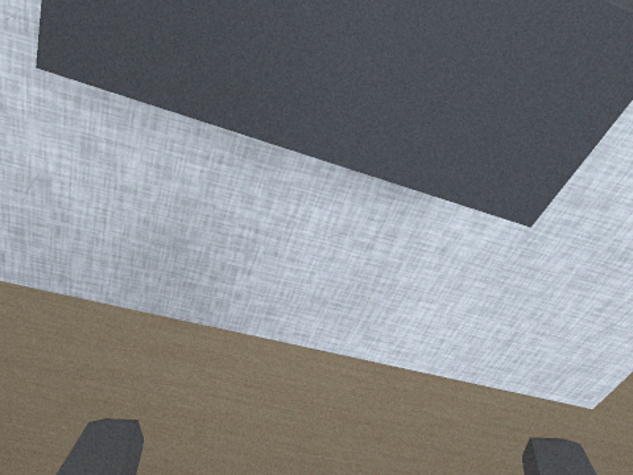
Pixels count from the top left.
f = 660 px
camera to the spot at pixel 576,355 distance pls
383 mm.

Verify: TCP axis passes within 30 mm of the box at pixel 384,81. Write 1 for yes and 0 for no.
1

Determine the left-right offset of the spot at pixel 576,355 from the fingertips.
I'd say 138 mm to the right.

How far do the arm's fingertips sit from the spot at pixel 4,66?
Approximately 228 mm.

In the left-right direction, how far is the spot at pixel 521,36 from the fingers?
About 48 mm to the right, I think.

